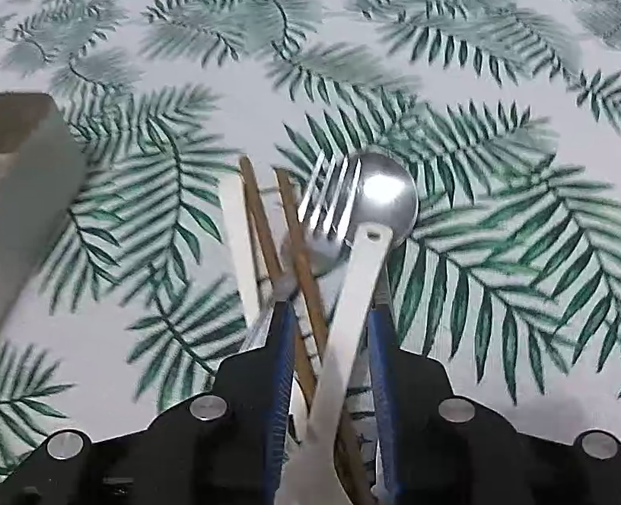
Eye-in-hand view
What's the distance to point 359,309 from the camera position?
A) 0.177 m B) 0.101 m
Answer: A) 0.177 m
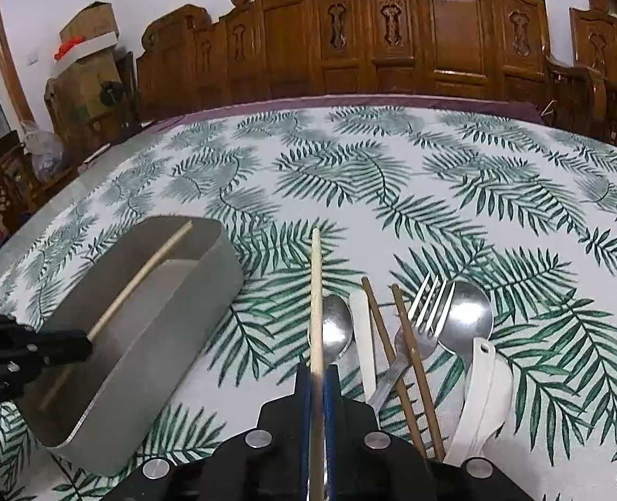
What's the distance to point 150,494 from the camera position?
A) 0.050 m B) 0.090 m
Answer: A) 0.050 m
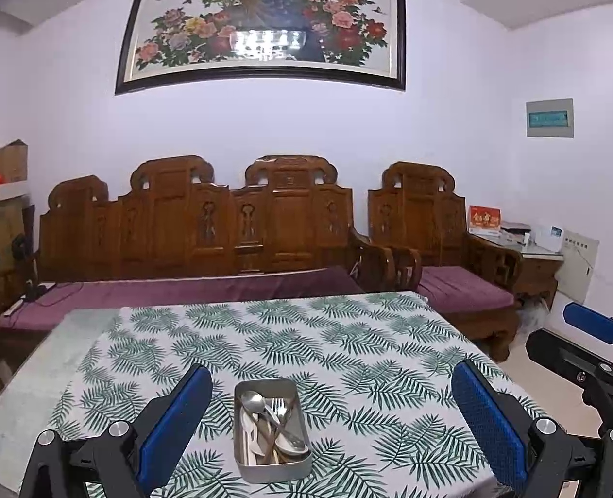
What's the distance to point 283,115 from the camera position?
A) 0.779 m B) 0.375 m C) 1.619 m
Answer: C) 1.619 m
